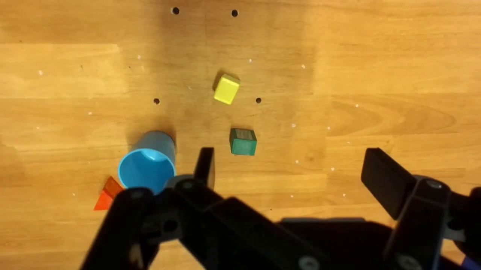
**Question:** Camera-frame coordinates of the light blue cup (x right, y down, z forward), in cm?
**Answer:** (-14.2, 5.0, 42.1)

